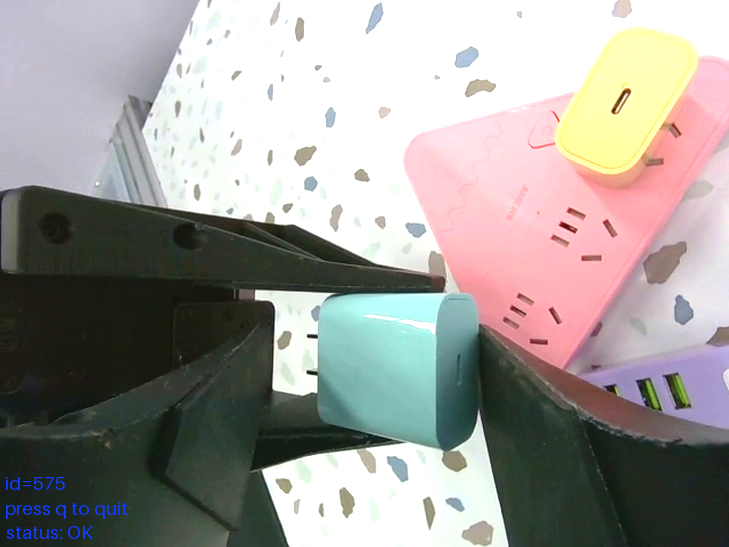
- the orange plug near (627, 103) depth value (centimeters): 13.6
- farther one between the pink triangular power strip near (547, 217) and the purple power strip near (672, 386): pink triangular power strip
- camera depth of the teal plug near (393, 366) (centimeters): 12.3
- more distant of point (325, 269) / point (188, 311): point (188, 311)
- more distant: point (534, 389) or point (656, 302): point (656, 302)
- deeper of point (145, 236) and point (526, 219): point (526, 219)
